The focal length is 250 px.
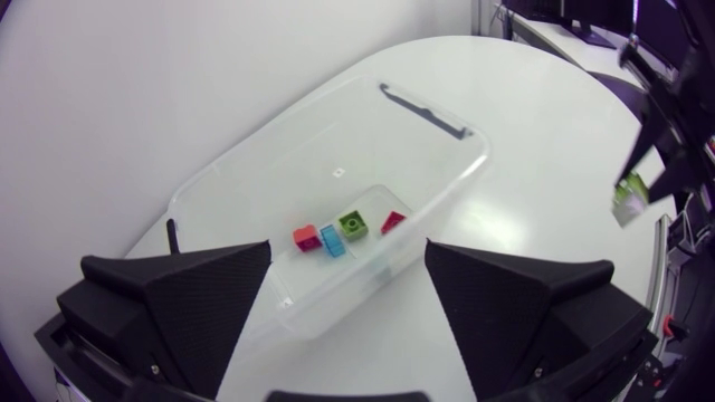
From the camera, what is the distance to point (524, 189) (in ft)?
1.097

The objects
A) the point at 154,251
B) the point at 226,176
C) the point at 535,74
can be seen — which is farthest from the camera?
the point at 535,74

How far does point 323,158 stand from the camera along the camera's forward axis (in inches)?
12.44

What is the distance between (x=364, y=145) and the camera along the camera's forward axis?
0.343 m

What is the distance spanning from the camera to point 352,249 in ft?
1.121

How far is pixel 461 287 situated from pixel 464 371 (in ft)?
0.823

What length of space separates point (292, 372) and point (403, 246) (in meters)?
0.241

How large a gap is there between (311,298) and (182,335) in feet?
0.342

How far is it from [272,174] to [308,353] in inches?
9.00

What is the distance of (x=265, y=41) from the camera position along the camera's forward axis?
1.572 feet

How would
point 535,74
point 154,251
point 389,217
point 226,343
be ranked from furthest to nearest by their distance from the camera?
1. point 535,74
2. point 154,251
3. point 389,217
4. point 226,343

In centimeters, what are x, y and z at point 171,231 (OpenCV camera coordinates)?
(-16.4, 4.6, 19.2)

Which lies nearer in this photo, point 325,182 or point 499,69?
point 325,182

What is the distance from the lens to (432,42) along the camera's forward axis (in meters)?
0.700

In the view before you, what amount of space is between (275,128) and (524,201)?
36.8 cm

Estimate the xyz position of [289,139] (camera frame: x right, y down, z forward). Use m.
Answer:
(-0.064, -0.049, 0.277)

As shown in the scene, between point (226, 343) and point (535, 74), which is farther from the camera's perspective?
point (535, 74)

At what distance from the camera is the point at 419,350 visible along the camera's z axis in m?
0.242

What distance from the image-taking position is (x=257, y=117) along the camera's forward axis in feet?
1.877

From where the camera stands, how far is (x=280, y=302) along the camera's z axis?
31.4cm

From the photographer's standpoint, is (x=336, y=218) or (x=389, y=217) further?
(x=336, y=218)

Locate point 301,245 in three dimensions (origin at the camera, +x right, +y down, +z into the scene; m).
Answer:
(-0.064, 0.087, 0.339)

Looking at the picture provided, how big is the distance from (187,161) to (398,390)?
57.2 centimetres
